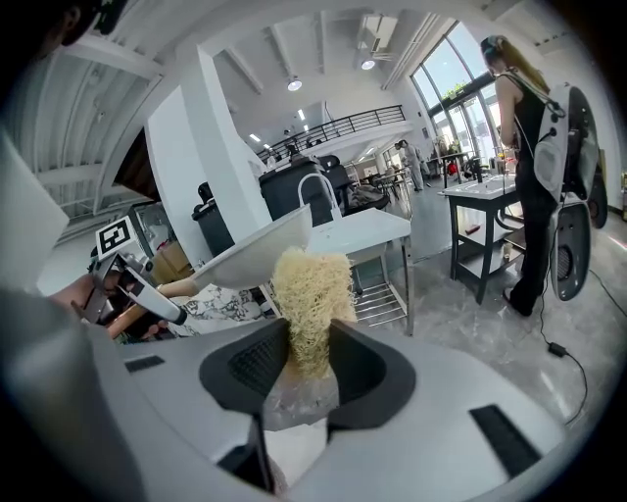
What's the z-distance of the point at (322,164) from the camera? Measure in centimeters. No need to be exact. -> It's 170 centimeters away.
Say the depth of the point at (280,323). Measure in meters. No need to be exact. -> Looks like 0.10 meters.
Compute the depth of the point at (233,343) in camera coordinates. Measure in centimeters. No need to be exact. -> Its depth is about 6 centimeters.
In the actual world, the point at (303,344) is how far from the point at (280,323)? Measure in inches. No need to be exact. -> It's about 1 inch.
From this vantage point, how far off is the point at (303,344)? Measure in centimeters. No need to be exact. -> Maybe 10 centimeters.
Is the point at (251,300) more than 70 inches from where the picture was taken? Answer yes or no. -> no
